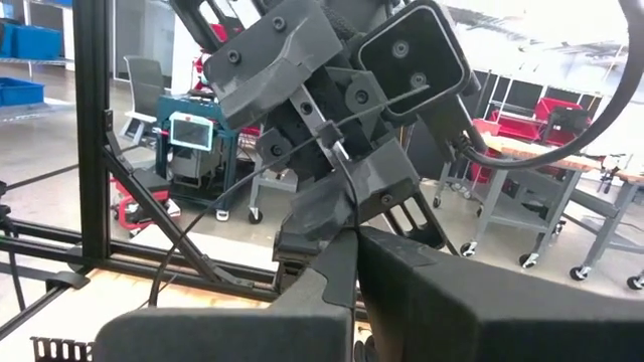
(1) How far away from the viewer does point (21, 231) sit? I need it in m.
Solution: Approximately 0.636 m.
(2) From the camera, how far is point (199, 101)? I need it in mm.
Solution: Approximately 2416 mm.
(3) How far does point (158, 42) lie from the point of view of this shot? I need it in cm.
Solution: Approximately 425.2 cm.
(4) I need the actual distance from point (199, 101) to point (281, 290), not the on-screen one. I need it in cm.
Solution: Approximately 216.1 cm.
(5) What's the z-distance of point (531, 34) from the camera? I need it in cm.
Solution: Approximately 452.3 cm.
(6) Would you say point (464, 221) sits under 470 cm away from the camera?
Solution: Yes.
